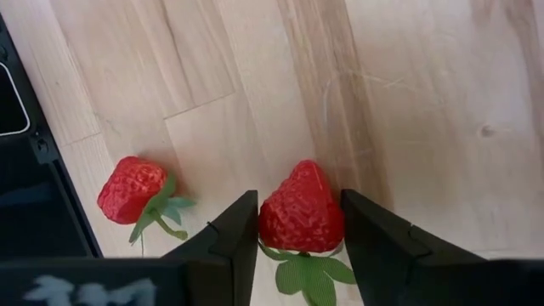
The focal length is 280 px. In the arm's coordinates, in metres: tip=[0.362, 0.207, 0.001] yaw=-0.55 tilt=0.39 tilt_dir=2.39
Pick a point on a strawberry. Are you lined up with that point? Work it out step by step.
Strawberry: at (302, 208)
Spot straight below the gripper: (299, 201)
Error right in the image ≈ 0.007 m
Error up in the image ≈ 0.006 m (measured in the arm's xy plane; from this camera angle, the point appears below the landing spot)
Image right, in the arm's axes = (cos(yaw), sin(yaw)) = (cos(-0.55), sin(-0.55)) = (0.853, -0.523)
Image up, in the arm's axes = (-sin(yaw), cos(yaw)) = (0.523, 0.853)
Move = error right * image right + error up * image up = 0.007 * (0.853, -0.523) + 0.006 * (0.523, 0.853) = (0.009, 0.001) m
Target = tip + move = (0.362, 0.207) + (0.009, 0.001) = (0.371, 0.208) m
Length of the move = sqrt(0.009^2 + 0.001^2) = 0.009 m
Lined up (within 0.02 m)? 0.009 < 0.02, so yes
